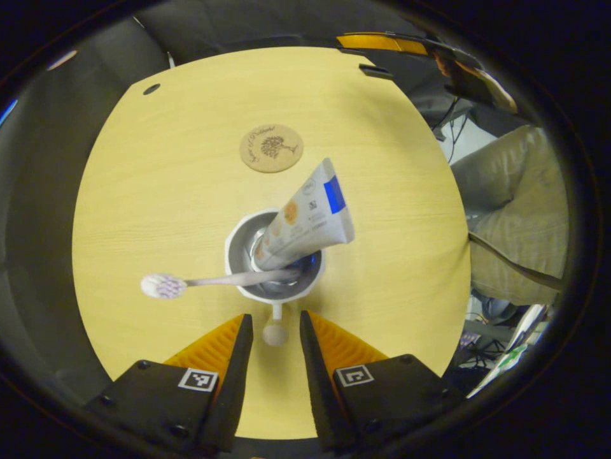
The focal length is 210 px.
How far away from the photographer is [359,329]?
0.762ft

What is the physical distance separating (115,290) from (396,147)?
527 mm

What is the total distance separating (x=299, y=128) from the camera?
0.272 metres

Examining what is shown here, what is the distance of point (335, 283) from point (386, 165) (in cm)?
20.1

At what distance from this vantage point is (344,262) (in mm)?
244

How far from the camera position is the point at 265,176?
0.257 m

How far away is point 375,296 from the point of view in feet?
0.789

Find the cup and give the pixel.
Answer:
(247, 255)

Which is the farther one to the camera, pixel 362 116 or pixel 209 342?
pixel 362 116

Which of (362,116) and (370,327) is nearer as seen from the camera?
(370,327)

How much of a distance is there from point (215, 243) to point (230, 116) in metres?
0.233

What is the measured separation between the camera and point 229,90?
27.8 centimetres

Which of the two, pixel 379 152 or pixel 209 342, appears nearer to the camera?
pixel 209 342

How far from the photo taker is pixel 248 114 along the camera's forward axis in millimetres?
270

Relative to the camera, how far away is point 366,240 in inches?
9.86

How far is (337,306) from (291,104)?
13.79 inches

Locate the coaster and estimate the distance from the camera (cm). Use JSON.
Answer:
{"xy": [272, 147], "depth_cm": 26.3}

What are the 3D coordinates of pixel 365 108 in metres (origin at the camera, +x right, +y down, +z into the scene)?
(0.117, -0.238, 0.287)

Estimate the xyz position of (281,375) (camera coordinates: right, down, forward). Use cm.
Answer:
(-2.2, 23.0, 21.5)
